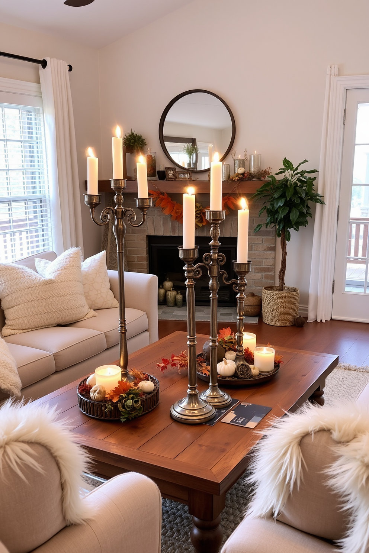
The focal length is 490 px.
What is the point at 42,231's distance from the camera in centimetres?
462

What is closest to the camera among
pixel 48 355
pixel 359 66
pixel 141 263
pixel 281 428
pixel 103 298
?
pixel 281 428

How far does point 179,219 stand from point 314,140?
150 cm

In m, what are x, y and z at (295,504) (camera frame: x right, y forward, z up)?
(0.21, 0.92, -0.43)

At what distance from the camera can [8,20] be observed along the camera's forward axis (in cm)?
398

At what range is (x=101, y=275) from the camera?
11.1 feet

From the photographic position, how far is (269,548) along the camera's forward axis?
3.14 feet

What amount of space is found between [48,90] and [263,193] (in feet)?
7.01

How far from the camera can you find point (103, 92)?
5.24m

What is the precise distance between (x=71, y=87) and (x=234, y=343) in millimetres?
3617

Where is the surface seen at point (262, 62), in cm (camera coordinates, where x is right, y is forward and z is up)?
(72, 450, 197)

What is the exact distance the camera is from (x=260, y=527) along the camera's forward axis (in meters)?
1.01

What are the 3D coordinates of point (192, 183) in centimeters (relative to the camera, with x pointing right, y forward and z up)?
(8, 462, 88)

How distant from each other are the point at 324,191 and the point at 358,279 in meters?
0.88

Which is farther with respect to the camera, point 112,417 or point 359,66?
point 359,66

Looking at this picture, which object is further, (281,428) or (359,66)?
(359,66)

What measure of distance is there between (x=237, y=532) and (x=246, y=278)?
3787mm

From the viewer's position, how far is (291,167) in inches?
170

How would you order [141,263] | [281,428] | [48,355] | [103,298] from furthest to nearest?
[141,263] → [103,298] → [48,355] → [281,428]

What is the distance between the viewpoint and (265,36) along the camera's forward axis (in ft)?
14.6

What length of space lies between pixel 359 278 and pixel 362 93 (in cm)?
164

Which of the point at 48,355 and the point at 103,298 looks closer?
the point at 48,355

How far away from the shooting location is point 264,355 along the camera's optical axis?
209cm
